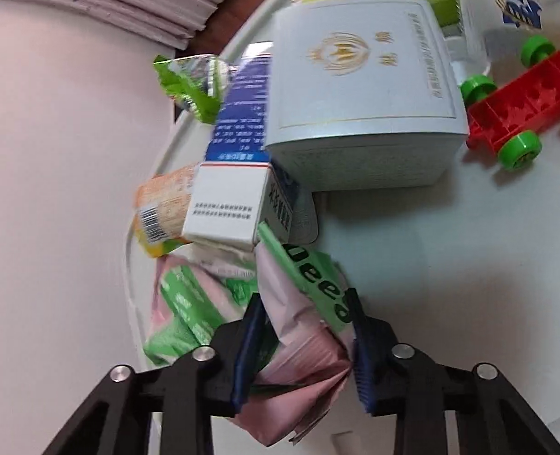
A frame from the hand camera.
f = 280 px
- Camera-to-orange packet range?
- About 173 mm.
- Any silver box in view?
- Yes.
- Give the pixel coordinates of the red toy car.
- column 533, row 105
